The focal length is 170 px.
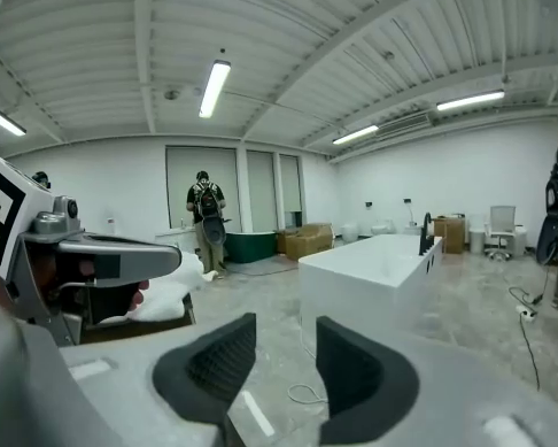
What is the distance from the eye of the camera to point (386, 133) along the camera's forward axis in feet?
11.470

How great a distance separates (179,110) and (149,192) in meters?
1.622

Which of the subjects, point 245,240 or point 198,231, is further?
point 245,240

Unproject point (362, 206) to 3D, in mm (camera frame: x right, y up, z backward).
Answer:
(2518, 535, -4980)

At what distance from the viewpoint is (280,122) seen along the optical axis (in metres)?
3.552

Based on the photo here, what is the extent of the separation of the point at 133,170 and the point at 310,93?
353.6 cm

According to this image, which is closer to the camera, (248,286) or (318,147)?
(248,286)

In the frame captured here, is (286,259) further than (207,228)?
Yes

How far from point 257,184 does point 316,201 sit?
6.239ft

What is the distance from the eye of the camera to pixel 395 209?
4.114 m

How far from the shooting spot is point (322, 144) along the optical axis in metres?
4.740

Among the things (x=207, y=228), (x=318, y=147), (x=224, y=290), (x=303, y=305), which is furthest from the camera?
(x=318, y=147)

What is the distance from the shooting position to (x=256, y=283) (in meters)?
2.342

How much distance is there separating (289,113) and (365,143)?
2.424m

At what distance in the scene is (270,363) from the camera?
2.985ft

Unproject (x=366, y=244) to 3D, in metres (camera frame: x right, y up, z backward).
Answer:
(0.949, -0.219, -1.756)

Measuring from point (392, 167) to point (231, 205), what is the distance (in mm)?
4233

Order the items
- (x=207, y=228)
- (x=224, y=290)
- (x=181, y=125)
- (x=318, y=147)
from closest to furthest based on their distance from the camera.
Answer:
(x=224, y=290)
(x=207, y=228)
(x=181, y=125)
(x=318, y=147)

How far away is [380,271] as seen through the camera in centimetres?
186.3

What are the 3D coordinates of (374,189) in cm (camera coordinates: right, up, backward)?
(272.8, 100.1, -457.4)

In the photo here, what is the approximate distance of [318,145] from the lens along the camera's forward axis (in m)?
4.804

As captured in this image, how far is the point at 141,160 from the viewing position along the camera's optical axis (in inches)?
112.03

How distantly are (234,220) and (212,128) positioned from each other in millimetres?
2106
